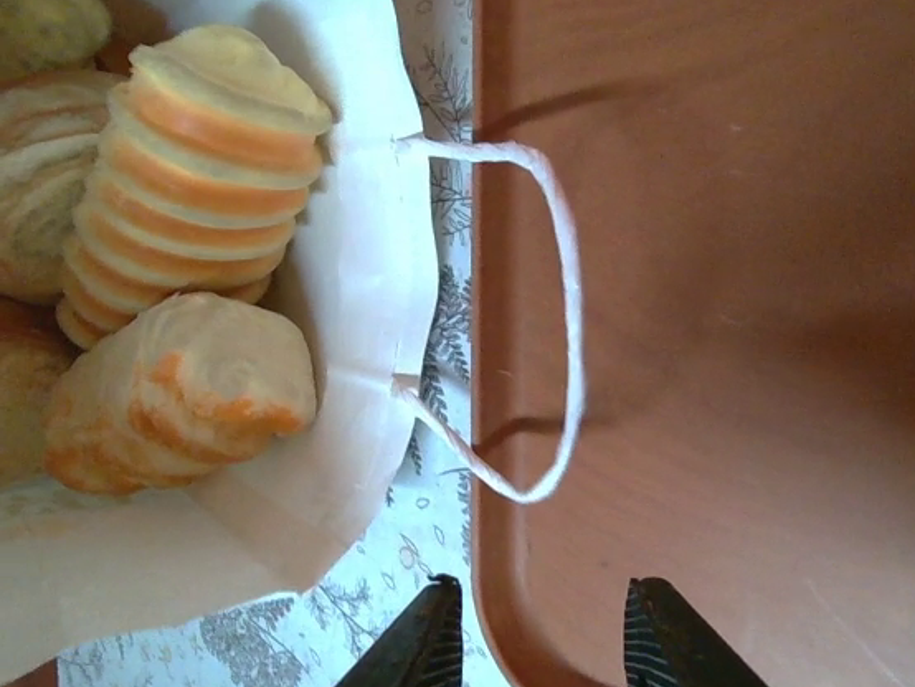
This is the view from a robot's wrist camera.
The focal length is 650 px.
- is a 0.09 meters opening between the fingers too small for the swirled bun?
a: No
b: Yes
- a: No
- On screen, must the ridged loaf move down or up to reach the swirled bun?
a: up
b: down
- b: down
